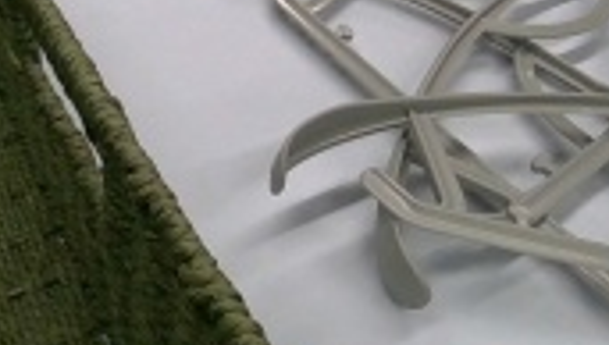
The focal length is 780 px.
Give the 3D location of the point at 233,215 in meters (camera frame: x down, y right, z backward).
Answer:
(0.017, -0.029, -0.313)

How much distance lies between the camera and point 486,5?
1.320 feet

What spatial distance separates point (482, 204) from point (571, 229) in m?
0.037

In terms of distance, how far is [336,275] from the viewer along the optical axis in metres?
0.300

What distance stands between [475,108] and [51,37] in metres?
0.216

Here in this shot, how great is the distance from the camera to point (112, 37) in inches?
14.94

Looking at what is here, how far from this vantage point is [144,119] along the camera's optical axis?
0.343 meters

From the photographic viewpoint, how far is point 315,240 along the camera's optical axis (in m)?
0.310

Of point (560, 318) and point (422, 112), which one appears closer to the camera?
point (560, 318)

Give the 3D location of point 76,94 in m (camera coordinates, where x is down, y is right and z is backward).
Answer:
(-0.019, -0.055, -0.183)

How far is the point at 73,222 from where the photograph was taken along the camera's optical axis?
0.259 meters

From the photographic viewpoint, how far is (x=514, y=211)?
307mm

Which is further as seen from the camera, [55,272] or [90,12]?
[90,12]

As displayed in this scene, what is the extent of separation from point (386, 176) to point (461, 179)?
1.54 inches

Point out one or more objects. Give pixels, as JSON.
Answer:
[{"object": "hangers", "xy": [546, 104]}]

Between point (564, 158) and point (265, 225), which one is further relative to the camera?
point (564, 158)

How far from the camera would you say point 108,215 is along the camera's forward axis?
7.74 inches

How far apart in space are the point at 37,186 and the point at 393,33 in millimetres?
206
